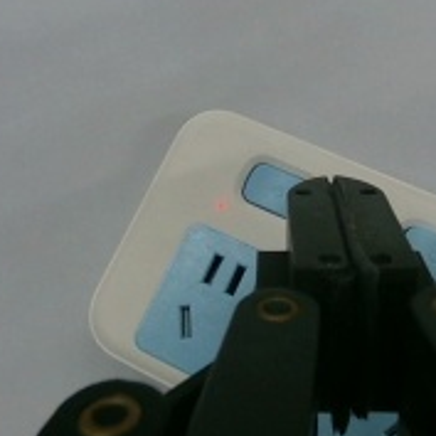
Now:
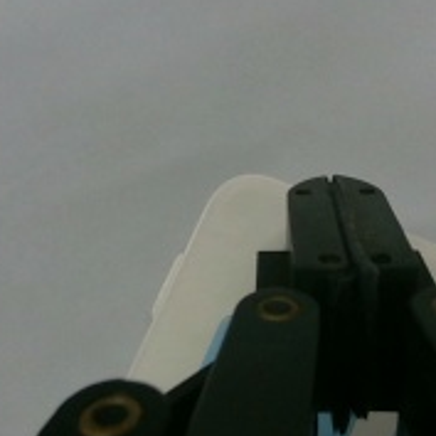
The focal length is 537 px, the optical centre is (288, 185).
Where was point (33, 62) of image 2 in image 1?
[21, 24]
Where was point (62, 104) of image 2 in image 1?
[47, 61]
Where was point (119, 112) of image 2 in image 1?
[99, 69]
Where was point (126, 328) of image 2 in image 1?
[99, 256]
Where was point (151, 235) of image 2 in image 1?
[125, 175]
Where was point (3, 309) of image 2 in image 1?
out of view
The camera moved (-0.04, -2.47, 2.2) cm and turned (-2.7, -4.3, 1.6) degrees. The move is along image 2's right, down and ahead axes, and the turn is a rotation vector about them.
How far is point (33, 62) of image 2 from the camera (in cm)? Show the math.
In image 1: (21, 24)
Lens distortion: small
Without the rotation = (21, 24) rotated by (2.7, 4.3, -1.6) degrees = (61, 9)
Shift in y = 9 - 62 = -53 px
Pixels from centre = 9 - 185 = -176 px
Depth = (focal length * move down - pixels from centre * move ahead) / shift = (537 * (-2.47) - (-176) * 2.2) / (-53) = (-1326.39 - (-387.2)) / (-53) = -939.19 / (-53) = 17.7 cm
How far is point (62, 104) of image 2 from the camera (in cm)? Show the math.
In image 1: (47, 61)
Lens distortion: small
Without the rotation = (47, 61) rotated by (2.7, 4.3, -1.6) degrees = (88, 44)
Shift in y = 44 - 104 = -60 px
Pixels from centre = 44 - 185 = -141 px
Depth = (focal length * move down - pixels from centre * move ahead) / shift = (537 * (-2.47) - (-141) * 2.2) / (-60) = (-1326.39 - (-310.2)) / (-60) = -1016.19 / (-60) = 16.9 cm
